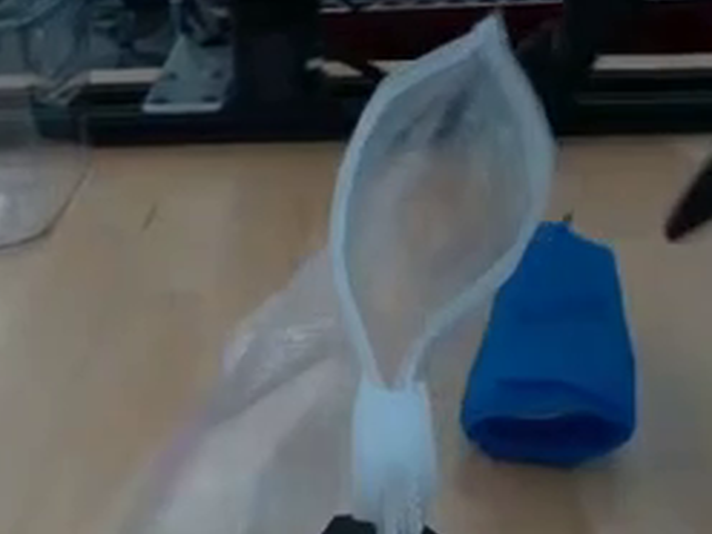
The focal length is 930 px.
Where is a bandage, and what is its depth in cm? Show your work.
Location: (546, 348)
Edge pixels: (480, 344), (633, 344)
Span in the image = 633 - 480 = 153 px
Real span: about 4.8 cm
Distance from the camera = focal length * real span / span in the image = 930 * 4.8 / 153 = 29.2 cm
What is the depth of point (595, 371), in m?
0.28
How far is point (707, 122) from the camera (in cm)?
55.9
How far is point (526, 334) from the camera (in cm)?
30.6
